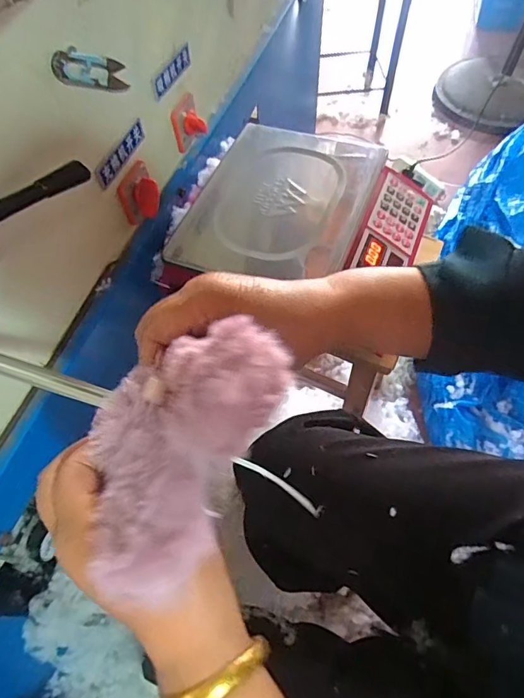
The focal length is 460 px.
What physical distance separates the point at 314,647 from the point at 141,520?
311 mm

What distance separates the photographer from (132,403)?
10.03 inches

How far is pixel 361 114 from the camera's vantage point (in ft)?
5.13

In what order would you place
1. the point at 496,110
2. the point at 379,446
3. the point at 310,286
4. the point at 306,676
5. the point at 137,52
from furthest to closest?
1. the point at 496,110
2. the point at 137,52
3. the point at 379,446
4. the point at 306,676
5. the point at 310,286

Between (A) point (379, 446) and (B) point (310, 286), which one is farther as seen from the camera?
(A) point (379, 446)

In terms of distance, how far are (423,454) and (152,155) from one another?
1.731 feet

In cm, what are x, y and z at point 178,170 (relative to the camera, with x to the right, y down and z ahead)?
(-11.9, -25.6, 66.2)

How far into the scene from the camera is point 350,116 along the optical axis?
160.0 cm

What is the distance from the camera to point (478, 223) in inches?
42.46

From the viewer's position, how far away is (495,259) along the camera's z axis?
30.1cm

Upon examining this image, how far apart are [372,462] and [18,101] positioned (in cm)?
44.4

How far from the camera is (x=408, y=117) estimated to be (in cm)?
153.4

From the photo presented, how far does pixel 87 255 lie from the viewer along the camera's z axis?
548 millimetres

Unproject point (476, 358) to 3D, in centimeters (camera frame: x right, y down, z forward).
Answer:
(15.1, 0.7, 32.5)

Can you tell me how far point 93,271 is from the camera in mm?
559

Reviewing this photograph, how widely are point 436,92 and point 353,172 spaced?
120.1 centimetres

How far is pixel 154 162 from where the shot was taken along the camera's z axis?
66.3 cm

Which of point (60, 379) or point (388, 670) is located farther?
point (388, 670)

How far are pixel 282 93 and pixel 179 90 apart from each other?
88.2 centimetres

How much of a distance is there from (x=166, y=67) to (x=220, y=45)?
166mm

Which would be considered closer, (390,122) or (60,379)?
(60,379)

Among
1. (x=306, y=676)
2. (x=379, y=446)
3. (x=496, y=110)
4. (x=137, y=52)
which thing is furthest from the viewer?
(x=496, y=110)

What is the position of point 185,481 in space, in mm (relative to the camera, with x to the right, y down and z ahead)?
(-35, 61, 213)
